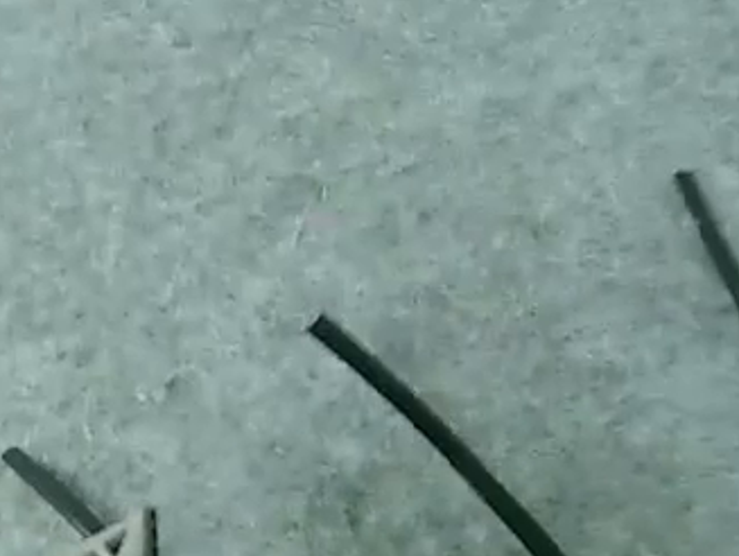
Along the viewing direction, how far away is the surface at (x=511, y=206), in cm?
24
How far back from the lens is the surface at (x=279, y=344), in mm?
231
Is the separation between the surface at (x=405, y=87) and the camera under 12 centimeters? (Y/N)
N.
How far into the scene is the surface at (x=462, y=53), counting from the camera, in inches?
10
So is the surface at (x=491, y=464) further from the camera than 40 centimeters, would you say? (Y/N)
N.
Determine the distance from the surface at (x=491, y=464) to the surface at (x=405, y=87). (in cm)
10
